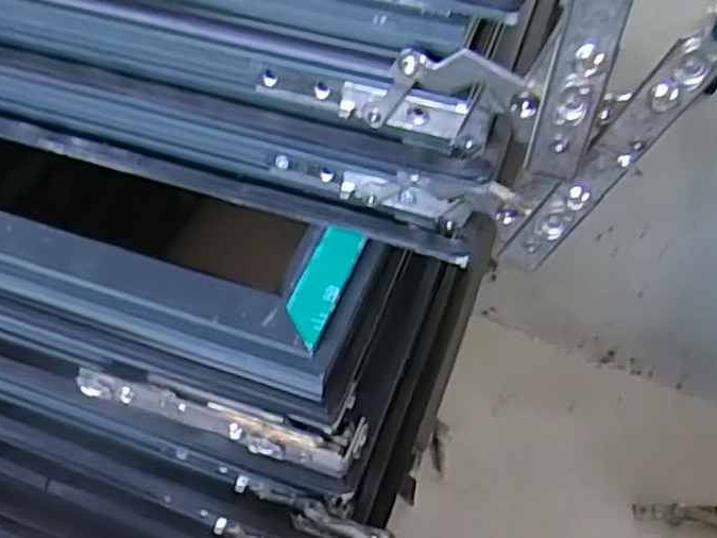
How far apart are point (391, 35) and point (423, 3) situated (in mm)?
22

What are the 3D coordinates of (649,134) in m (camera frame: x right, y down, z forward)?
(0.116, -0.054, 0.296)

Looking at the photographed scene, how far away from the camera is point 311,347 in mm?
342

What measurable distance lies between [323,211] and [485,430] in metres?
0.675

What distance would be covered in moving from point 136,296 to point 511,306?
83.9cm

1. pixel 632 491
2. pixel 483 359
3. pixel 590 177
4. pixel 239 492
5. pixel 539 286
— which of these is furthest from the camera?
pixel 539 286

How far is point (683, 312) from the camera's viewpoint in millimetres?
1142

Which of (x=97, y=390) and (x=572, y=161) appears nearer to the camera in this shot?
(x=572, y=161)

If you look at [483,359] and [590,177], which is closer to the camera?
[590,177]

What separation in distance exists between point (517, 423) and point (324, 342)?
70.8 cm

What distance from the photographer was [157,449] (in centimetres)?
43.2

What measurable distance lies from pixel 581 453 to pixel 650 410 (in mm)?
124

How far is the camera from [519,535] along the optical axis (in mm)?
906

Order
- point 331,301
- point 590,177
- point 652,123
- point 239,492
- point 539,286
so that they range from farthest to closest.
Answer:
point 539,286 > point 239,492 > point 331,301 > point 590,177 > point 652,123

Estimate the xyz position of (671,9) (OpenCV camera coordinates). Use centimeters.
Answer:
(69.4, -57.6, 164.0)

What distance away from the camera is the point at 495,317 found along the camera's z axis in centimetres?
110.7

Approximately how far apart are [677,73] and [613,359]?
87.0cm

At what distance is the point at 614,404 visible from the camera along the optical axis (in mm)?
1016

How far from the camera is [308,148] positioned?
386 millimetres

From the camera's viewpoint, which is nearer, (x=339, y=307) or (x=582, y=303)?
(x=339, y=307)

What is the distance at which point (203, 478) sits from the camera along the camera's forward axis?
430mm

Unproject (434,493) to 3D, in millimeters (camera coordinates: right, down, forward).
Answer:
(95, 280, 921)

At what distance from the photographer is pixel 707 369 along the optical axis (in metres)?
1.071
